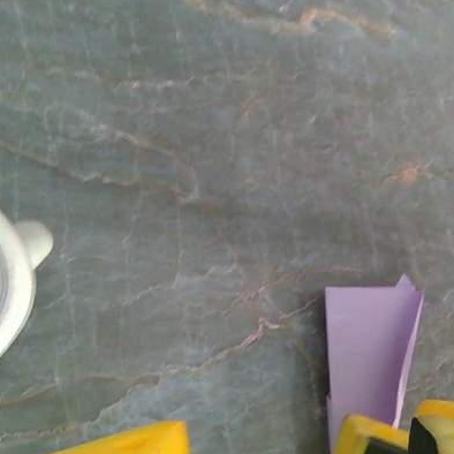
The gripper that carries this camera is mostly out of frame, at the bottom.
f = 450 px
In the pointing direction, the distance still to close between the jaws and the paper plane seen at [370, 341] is 14.3 cm.
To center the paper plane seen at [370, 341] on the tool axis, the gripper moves 4.1 cm to the right and 7.3 cm down.
